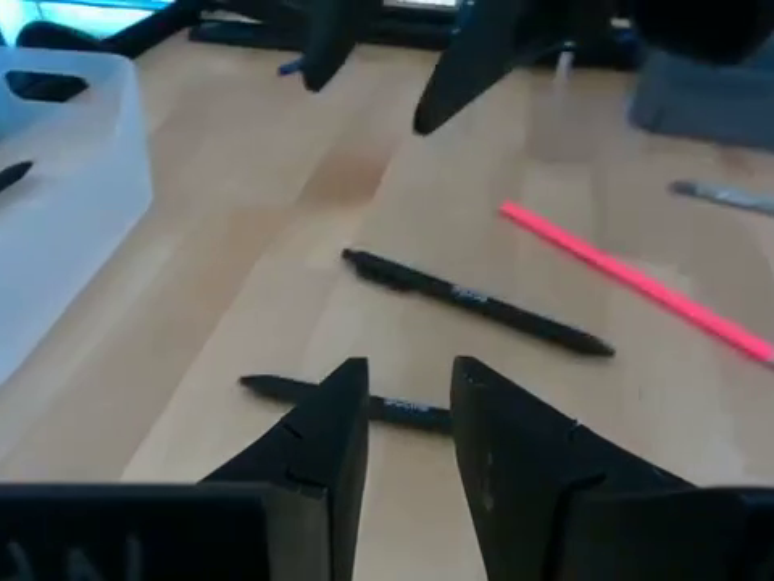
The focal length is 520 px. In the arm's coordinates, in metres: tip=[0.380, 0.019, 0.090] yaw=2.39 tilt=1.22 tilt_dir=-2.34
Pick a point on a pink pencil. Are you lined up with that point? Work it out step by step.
Pink pencil: at (765, 352)
Going straight down, the gripper lands at: (382, 579)
Gap right in the image ~ 0.184 m
Gap up in the image ~ 0.099 m
Image right, in the arm's axes = (cos(yaw), sin(yaw)) = (cos(2.39), sin(2.39)) = (-0.731, 0.683)
Image up, in the arm's axes = (-sin(yaw), cos(yaw)) = (-0.683, -0.731)
Move = gap right * image right + gap up * image up = 0.184 * (-0.731, 0.683) + 0.099 * (-0.683, -0.731) = (-0.202, 0.053) m
Goal = tip + move = (0.380, 0.019) + (-0.202, 0.053) = (0.178, 0.072) m
Length of the move = sqrt((-0.202)**2 + 0.053**2) = 0.209 m
Lined up (within 0.02 m)? 0.209 >= 0.02, so no
